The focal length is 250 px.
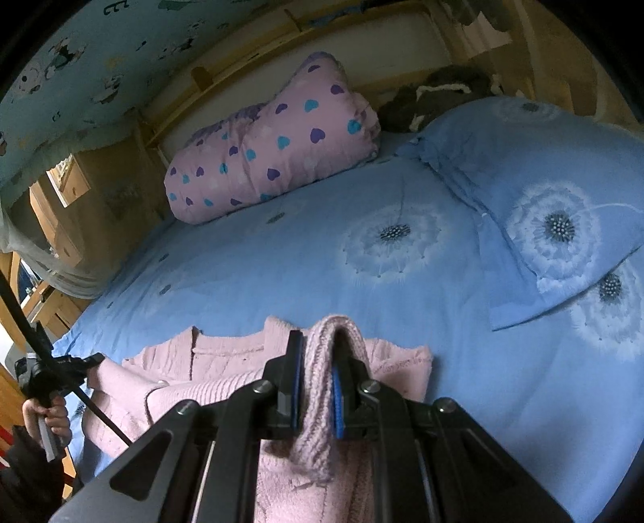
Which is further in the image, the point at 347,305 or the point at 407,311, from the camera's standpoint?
the point at 347,305

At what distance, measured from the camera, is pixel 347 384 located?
0.264ft

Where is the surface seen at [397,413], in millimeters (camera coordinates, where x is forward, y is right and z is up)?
(64, 26, -43)

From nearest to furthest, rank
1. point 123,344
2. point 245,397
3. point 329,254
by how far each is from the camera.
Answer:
point 245,397 < point 329,254 < point 123,344

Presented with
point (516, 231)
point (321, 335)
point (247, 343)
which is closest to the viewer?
point (321, 335)

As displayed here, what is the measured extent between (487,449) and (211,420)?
0.085m

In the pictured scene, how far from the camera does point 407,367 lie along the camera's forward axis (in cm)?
15.8

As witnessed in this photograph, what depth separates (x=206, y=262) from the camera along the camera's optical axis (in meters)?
0.585

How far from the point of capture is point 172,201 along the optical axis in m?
0.888

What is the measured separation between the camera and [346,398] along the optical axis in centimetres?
7.4

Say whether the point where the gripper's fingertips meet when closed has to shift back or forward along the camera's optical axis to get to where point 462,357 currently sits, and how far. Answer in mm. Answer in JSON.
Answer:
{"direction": "forward", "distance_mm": 36}

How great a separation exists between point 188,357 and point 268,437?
29.9cm

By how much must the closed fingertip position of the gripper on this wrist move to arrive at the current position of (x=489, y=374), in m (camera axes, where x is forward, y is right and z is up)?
(0.011, 0.134, -0.041)

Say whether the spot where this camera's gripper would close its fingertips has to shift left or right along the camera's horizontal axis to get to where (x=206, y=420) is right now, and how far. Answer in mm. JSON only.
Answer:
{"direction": "left", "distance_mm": 36}

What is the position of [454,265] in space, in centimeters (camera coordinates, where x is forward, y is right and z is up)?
(23.9, 15.7, 0.9)

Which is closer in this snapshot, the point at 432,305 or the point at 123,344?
the point at 432,305

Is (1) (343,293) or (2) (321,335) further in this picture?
(1) (343,293)

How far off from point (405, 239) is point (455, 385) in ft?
0.692

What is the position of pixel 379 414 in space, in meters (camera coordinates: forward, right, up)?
(0.064, 0.021, -0.043)

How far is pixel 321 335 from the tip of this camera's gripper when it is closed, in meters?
0.025

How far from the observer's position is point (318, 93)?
54.7 centimetres

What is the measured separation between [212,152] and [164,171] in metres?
0.973

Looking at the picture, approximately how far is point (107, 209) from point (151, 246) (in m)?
0.362

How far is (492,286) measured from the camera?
0.628ft

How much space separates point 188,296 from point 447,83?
1141 millimetres

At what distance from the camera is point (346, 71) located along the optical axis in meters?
0.859

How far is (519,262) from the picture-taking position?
0.177 m
